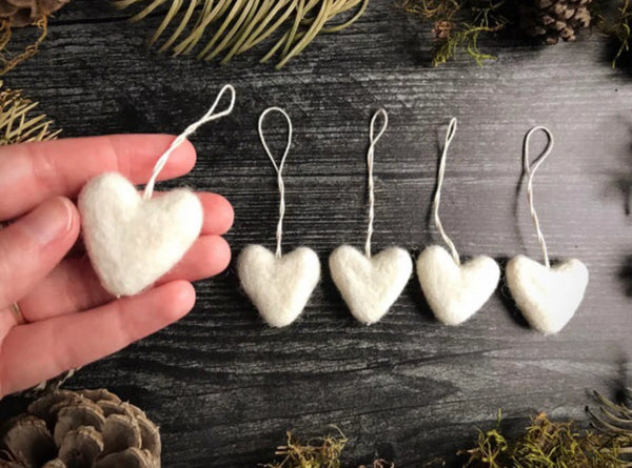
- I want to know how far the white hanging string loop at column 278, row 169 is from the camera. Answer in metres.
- 0.40 m
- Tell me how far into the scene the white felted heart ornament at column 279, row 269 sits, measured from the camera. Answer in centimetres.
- 40 cm
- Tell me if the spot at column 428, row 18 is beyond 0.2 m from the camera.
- yes
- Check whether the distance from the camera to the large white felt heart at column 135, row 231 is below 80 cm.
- yes
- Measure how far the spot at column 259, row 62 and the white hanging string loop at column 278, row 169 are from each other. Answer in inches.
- 2 in
